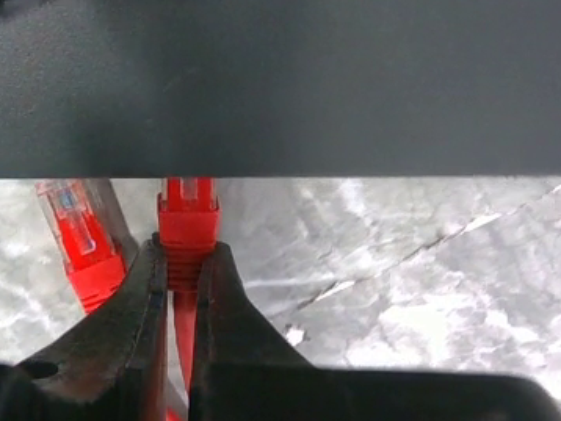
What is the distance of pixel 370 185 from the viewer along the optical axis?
6.04 inches

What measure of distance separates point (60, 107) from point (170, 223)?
0.04 metres

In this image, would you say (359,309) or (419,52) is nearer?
(419,52)

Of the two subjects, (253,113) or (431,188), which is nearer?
(253,113)

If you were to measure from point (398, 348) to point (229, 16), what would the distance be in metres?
0.11

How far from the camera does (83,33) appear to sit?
0.327 feet

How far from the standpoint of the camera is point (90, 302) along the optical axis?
0.482 ft

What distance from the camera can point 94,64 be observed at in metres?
0.10

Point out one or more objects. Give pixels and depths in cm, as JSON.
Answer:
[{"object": "switch", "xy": [354, 44], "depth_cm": 11.1}, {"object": "plug", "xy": [187, 218], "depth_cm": 13.5}]

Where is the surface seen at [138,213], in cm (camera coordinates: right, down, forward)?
(-3.4, 0.1, 14.6)

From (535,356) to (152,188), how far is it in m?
0.12

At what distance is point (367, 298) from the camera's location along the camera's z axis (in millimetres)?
168

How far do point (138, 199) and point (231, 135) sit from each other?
0.134 ft

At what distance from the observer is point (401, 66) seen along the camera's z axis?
114 mm

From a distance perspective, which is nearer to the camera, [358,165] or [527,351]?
[358,165]

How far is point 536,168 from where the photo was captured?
127 mm

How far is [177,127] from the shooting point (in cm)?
11.0

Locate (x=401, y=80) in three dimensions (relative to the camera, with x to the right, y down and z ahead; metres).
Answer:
(0.022, -0.024, 0.115)
